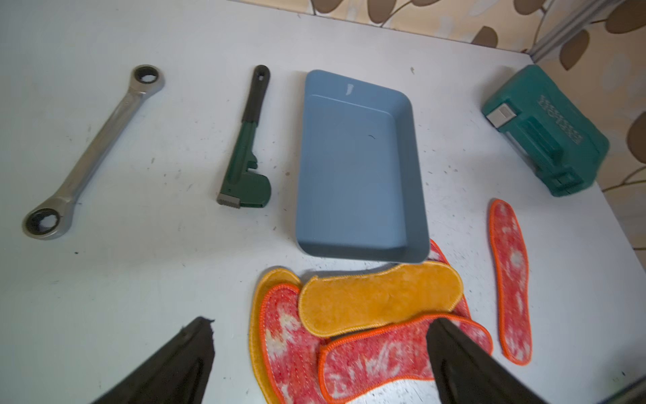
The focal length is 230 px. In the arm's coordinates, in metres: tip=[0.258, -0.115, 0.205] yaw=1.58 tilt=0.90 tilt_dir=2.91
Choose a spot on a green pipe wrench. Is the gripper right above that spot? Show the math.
Green pipe wrench: at (246, 150)
Spot straight below the gripper: (276, 312)
Error right in the image ≈ -0.054 m
Error up in the image ≈ 0.188 m
Image right, in the arm's axes = (cos(yaw), sin(yaw)) = (cos(1.58), sin(1.58)) = (-0.009, 1.000)
Image up, in the arm's axes = (-sin(yaw), cos(yaw)) = (-1.000, -0.009)
Move = error right × image right + error up × image up = -0.054 × (-0.009, 1.000) + 0.188 × (-1.000, -0.009) = (-0.188, -0.056) m
Target = tip + move = (0.258, -0.115) + (-0.188, -0.056) = (0.070, -0.171) m
Length of the move = √((-0.188)² + (-0.056)²) = 0.196 m
Lined up (within 0.02 m)? 0.196 ≥ 0.02, so no
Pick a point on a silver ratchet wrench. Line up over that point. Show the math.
Silver ratchet wrench: at (92, 150)
Spot straight below the gripper: (276, 312)
Error right in the image ≈ -0.225 m
Error up in the image ≈ 0.166 m
Image right, in the arm's axes = (cos(yaw), sin(yaw)) = (cos(1.58), sin(1.58)) = (-0.009, 1.000)
Image up, in the arm's axes = (-sin(yaw), cos(yaw)) = (-1.000, -0.009)
Move = error right × image right + error up × image up = -0.225 × (-0.009, 1.000) + 0.166 × (-1.000, -0.009) = (-0.164, -0.226) m
Target = tip + move = (0.258, -0.115) + (-0.164, -0.226) = (0.094, -0.341) m
Length of the move = √((-0.164)² + (-0.226)²) = 0.279 m
Lined up before the move (within 0.02 m)? 0.279 ≥ 0.02, so no
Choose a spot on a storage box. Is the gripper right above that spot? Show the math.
Storage box: at (356, 167)
Spot straight below the gripper: (276, 312)
Error right in the image ≈ 0.113 m
Error up in the image ≈ 0.195 m
Image right, in the arm's axes = (cos(yaw), sin(yaw)) = (cos(1.58), sin(1.58)) = (-0.009, 1.000)
Image up, in the arm's axes = (-sin(yaw), cos(yaw)) = (-1.000, -0.009)
Move = error right × image right + error up × image up = 0.113 × (-0.009, 1.000) + 0.195 × (-1.000, -0.009) = (-0.196, 0.111) m
Target = tip + move = (0.258, -0.115) + (-0.196, 0.111) = (0.062, -0.004) m
Length of the move = √((-0.196)² + 0.111²) = 0.225 m
Lined up (within 0.02 m)? 0.225 ≥ 0.02, so no
